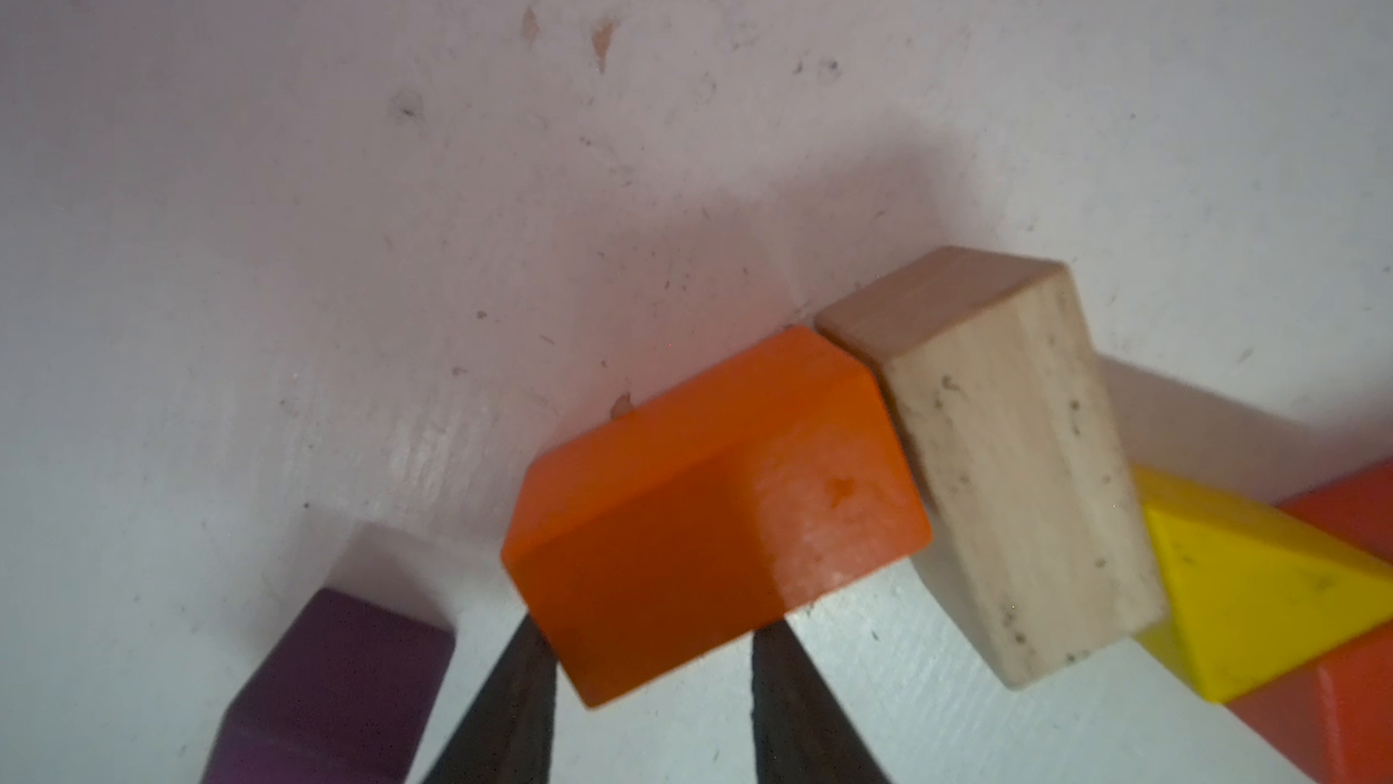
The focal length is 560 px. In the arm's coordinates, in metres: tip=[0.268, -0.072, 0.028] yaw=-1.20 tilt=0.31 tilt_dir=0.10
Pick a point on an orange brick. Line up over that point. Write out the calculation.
Orange brick: pixel (710, 504)
Spot straight below the gripper: (647, 637)
Offset right in the picture ~ 0.008 m
Offset up in the picture ~ 0.028 m
Picture right, in the arm's axes = (cos(yaw), sin(yaw)) = (cos(-1.20), sin(-1.20)) = (0.362, -0.932)
Picture up, in the arm's axes = (-sin(yaw), cos(yaw)) = (0.932, 0.362)
Move = offset right * picture right + offset up * picture up = 0.008 * (0.362, -0.932) + 0.028 * (0.932, 0.362) = (0.029, 0.003) m
New position = tip + move = (0.268, -0.072) + (0.029, 0.003) = (0.297, -0.069) m
Length of the move = sqrt(0.029**2 + 0.003**2) = 0.029 m
Lined up to begin with (within 0.02 m)? 0.029 >= 0.02, so no
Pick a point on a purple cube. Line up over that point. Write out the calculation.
Purple cube: pixel (340, 687)
Spot straight below the gripper: (647, 637)
Offset right in the picture ~ -0.052 m
Offset up in the picture ~ -0.008 m
Picture right, in the arm's axes = (cos(yaw), sin(yaw)) = (cos(-1.20), sin(-1.20)) = (0.362, -0.932)
Picture up, in the arm's axes = (-sin(yaw), cos(yaw)) = (0.932, 0.362)
Move = offset right * picture right + offset up * picture up = -0.052 * (0.362, -0.932) + (-0.008) * (0.932, 0.362) = (-0.026, 0.046) m
New position = tip + move = (0.268, -0.072) + (-0.026, 0.046) = (0.242, -0.026) m
Length of the move = sqrt((-0.026)**2 + 0.046**2) = 0.053 m
Lined up to begin with (within 0.02 m)? 0.053 >= 0.02, so no
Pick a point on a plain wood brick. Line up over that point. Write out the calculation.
Plain wood brick: pixel (1012, 472)
Spot straight below the gripper: (647, 637)
Offset right in the picture ~ 0.053 m
Offset up in the picture ~ 0.032 m
Picture right, in the arm's axes = (cos(yaw), sin(yaw)) = (cos(-1.20), sin(-1.20)) = (0.362, -0.932)
Picture up, in the arm's axes = (-sin(yaw), cos(yaw)) = (0.932, 0.362)
Move = offset right * picture right + offset up * picture up = 0.053 * (0.362, -0.932) + 0.032 * (0.932, 0.362) = (0.049, -0.038) m
New position = tip + move = (0.268, -0.072) + (0.049, -0.038) = (0.317, -0.110) m
Length of the move = sqrt(0.049**2 + (-0.038)**2) = 0.062 m
Lined up to begin with (within 0.02 m)? 0.062 >= 0.02, so no
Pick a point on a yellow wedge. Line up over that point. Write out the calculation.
Yellow wedge: pixel (1262, 600)
Spot straight below the gripper: (647, 637)
Offset right in the picture ~ 0.098 m
Offset up in the picture ~ 0.010 m
Picture right, in the arm's axes = (cos(yaw), sin(yaw)) = (cos(-1.20), sin(-1.20)) = (0.362, -0.932)
Picture up, in the arm's axes = (-sin(yaw), cos(yaw)) = (0.932, 0.362)
Move = offset right * picture right + offset up * picture up = 0.098 * (0.362, -0.932) + 0.010 * (0.932, 0.362) = (0.045, -0.088) m
New position = tip + move = (0.268, -0.072) + (0.045, -0.088) = (0.313, -0.160) m
Length of the move = sqrt(0.045**2 + (-0.088)**2) = 0.099 m
Lined up to begin with (within 0.02 m)? 0.099 >= 0.02, so no
